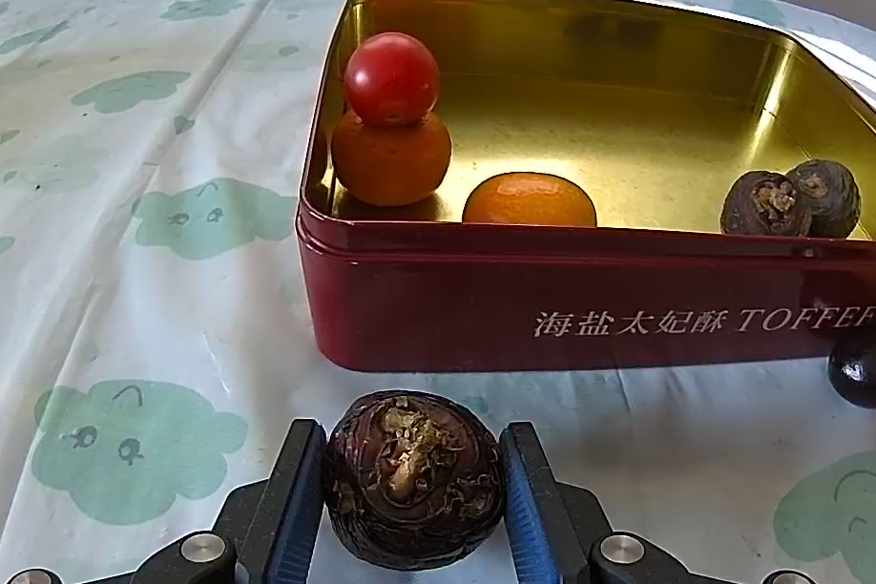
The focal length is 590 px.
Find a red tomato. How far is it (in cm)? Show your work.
Position in the image: (393, 74)
Edges: (344, 79), (438, 79)
Apparent size = 438 - 344 = 94 px
Actual size: about 3.0 cm
Depth = focal length * actual size / apparent size = 590 * 3.0 / 94 = 18.8 cm
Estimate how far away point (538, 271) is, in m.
0.134
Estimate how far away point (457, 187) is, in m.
0.218
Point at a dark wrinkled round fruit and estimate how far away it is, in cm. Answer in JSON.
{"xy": [414, 488], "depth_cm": 10.1}
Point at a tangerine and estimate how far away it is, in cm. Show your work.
Position in the image: (541, 199)
Edges: (468, 195), (590, 201)
Apparent size = sqrt((590 - 468)^2 + (201 - 195)^2) = 122 px
Actual size: about 3.7 cm
Depth = focal length * actual size / apparent size = 590 * 3.7 / 122 = 17.9 cm
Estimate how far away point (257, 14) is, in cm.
35.0
